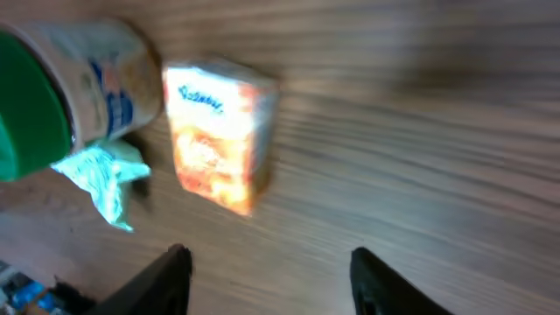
lateral offset of the round green cap near [36, 138] from the gripper fingers?
(A) left by 10 cm
(B) right by 10 cm
Answer: A
lateral offset of the teal packet near [103, 169] from the gripper fingers?
(A) right by 12 cm
(B) left by 12 cm
Answer: B
Across and up/down, how far is the orange packet near [220, 96] from where the TCP is pointing?
(A) right by 3 cm / up by 4 cm
(B) left by 3 cm / down by 4 cm
(C) right by 3 cm / down by 4 cm
(D) left by 3 cm / up by 4 cm
Answer: D
Give me the depth of the round green cap near [36, 138].
(A) 12 cm
(B) 31 cm
(C) 19 cm
Answer: A
If the end effector travels 3 cm straight along where it's pointed, does it stop short of the orange packet near [220, 96]?
(A) No
(B) Yes
Answer: B
Find the gripper-frame vertical offset from the pointing axis to the round green cap near [36, 138].
(A) up by 3 cm
(B) down by 3 cm
Answer: A
